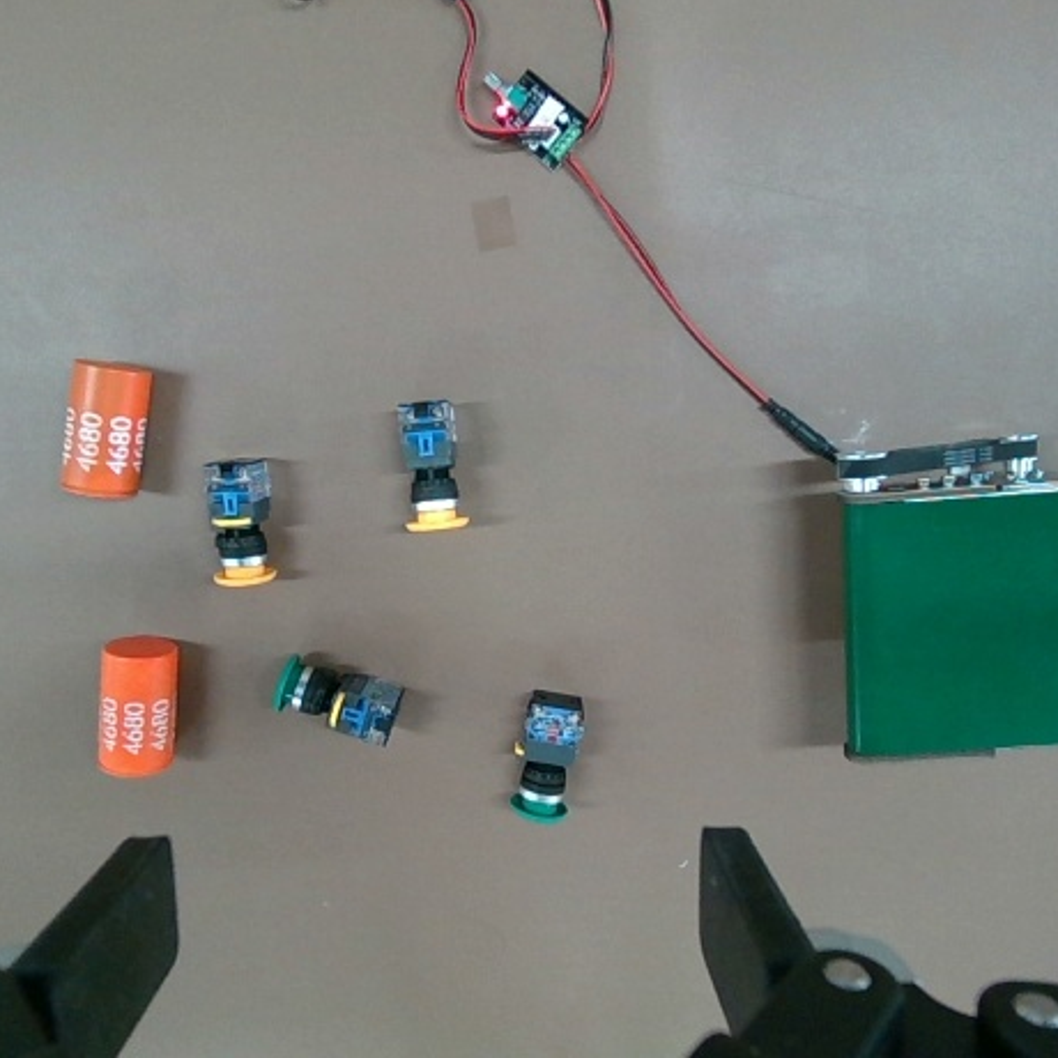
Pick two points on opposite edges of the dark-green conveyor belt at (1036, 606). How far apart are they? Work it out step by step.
Actual size ≈ 17.6 cm
Endpoints: (1030, 435), (1042, 743)
Apparent size = sqrt((1042 - 1030)^2 + (743 - 435)^2) = 308 px
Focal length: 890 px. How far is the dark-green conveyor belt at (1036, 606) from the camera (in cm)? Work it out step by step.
Depth = focal length * actual size / apparent size = 890 * 17.6 / 308 = 50.9 cm
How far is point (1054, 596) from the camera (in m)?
0.493
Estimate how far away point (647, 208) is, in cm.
53.5
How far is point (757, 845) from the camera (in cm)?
59.9
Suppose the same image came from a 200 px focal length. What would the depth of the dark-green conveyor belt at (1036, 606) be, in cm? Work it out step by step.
Depth = focal length * actual size / apparent size = 200 * 17.6 / 308 = 11.4 cm
